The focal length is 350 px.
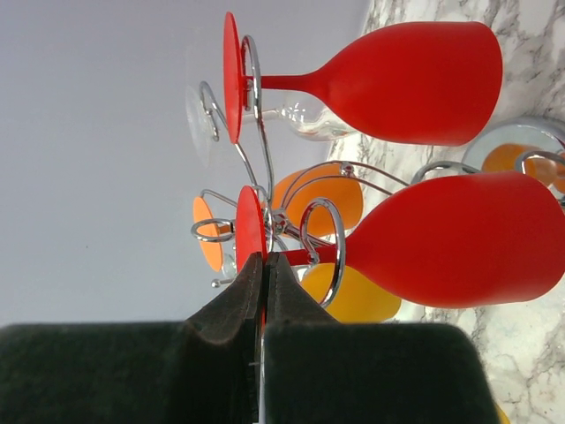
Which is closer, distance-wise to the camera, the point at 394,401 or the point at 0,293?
the point at 394,401

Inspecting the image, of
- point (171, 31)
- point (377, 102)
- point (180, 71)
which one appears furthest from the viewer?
point (180, 71)

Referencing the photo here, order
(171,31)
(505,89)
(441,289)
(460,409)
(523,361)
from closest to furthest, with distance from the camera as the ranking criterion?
1. (460,409)
2. (441,289)
3. (505,89)
4. (523,361)
5. (171,31)

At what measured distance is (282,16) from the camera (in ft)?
1.771

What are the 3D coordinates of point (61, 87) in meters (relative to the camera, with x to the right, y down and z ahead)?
(-0.316, -0.180, 0.483)

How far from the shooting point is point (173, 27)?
49.1cm

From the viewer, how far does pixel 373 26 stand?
0.570 metres

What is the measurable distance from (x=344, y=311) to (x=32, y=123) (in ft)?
1.671

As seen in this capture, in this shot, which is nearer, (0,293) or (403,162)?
(403,162)

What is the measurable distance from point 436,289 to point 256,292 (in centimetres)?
11.6

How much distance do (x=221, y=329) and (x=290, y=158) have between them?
67.6 centimetres

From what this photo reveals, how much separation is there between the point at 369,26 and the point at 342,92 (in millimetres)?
438

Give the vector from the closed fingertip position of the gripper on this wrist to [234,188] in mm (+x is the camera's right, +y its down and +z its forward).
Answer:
(-101, -74, 578)

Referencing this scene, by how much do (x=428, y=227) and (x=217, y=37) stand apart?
479mm

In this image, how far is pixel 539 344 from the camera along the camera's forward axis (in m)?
0.396

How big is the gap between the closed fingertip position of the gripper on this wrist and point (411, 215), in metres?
0.079

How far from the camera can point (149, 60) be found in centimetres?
50.6

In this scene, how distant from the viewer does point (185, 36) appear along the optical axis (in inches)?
19.87

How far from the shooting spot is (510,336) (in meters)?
0.428

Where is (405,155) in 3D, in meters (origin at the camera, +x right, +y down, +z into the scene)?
(0.190, -0.093, 0.546)

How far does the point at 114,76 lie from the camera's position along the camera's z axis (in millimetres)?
500

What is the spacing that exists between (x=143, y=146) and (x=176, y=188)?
0.110m

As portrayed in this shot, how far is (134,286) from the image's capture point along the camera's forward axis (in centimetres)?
79.5

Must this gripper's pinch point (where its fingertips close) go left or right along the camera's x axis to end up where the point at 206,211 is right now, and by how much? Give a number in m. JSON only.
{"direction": "left", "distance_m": 0.068}

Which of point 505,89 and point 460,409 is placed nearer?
point 460,409

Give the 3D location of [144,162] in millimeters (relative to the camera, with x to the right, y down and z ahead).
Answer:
(-248, -91, 608)

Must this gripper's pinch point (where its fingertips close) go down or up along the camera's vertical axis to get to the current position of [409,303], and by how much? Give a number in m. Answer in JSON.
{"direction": "down", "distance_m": 0.132}
